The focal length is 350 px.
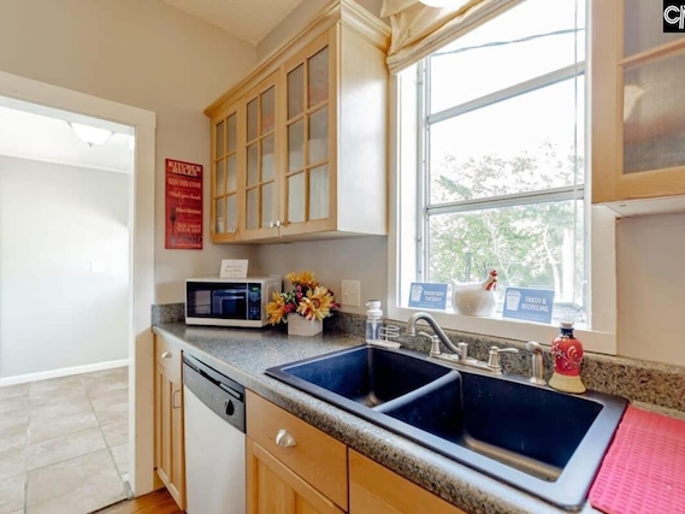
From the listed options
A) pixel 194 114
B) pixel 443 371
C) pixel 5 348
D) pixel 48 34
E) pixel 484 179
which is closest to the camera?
pixel 443 371

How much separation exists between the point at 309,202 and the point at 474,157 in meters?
0.70

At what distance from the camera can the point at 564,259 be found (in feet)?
3.85

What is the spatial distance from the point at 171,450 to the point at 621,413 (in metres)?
1.79

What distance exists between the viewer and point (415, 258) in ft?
5.06

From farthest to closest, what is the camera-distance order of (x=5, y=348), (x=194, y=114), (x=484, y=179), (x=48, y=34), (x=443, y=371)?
(x=5, y=348)
(x=194, y=114)
(x=48, y=34)
(x=484, y=179)
(x=443, y=371)

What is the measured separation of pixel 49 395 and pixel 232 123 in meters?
3.12

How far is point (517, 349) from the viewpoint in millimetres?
1072

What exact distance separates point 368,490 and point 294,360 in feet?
1.84

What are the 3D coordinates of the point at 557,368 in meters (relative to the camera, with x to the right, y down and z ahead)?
(0.58, 0.30, 0.94)

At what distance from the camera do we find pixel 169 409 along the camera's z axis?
1677 mm

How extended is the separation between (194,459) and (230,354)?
505 mm

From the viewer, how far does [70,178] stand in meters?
3.79

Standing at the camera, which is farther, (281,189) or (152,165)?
(152,165)

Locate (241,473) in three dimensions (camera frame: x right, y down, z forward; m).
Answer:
(-0.33, 0.70, 1.12)

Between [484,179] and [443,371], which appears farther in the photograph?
[484,179]

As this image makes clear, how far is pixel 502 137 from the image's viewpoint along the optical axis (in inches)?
52.9

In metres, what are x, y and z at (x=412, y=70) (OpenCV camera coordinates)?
(0.31, -0.82, 1.53)

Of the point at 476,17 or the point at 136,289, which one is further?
the point at 136,289

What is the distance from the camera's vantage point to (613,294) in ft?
3.10

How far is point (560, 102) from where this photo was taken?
1191mm

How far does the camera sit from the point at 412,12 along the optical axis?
4.52 feet

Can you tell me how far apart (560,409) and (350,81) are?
1.29 metres
